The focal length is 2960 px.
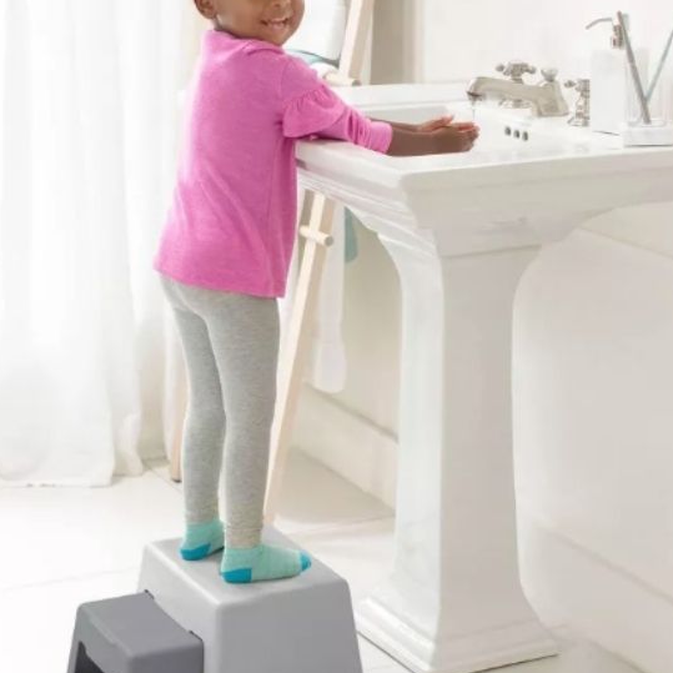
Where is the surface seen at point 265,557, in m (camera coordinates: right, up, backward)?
(-0.11, -0.34, -4.58)

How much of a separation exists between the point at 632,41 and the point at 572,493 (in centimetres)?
88

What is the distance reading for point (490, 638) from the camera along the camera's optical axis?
16.1 ft

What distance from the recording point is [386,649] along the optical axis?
4982 millimetres

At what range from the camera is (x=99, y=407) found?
628 centimetres

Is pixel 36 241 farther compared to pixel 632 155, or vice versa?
pixel 36 241

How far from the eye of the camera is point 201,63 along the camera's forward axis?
4.48 metres

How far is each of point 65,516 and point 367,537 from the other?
0.63 meters

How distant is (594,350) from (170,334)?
1.59m

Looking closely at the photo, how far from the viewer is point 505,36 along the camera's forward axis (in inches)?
203

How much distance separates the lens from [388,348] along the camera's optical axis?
239 inches

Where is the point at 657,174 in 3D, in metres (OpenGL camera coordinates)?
(0.48, 0.24, -4.40)

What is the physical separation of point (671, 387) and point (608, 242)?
0.98 ft

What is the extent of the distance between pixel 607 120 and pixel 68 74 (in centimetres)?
171

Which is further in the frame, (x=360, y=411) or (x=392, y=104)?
(x=360, y=411)

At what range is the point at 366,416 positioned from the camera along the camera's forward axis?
248 inches

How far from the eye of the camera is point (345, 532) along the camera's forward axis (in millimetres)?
5898

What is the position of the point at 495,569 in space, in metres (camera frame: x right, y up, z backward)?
(0.26, -0.39, -4.91)

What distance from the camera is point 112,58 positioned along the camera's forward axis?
6.06m

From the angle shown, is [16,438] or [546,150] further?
[16,438]

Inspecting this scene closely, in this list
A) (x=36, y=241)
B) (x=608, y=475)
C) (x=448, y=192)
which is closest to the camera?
(x=448, y=192)

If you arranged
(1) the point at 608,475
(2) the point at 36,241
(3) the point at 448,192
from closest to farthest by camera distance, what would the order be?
(3) the point at 448,192, (1) the point at 608,475, (2) the point at 36,241

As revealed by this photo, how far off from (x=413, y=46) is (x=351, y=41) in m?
0.13
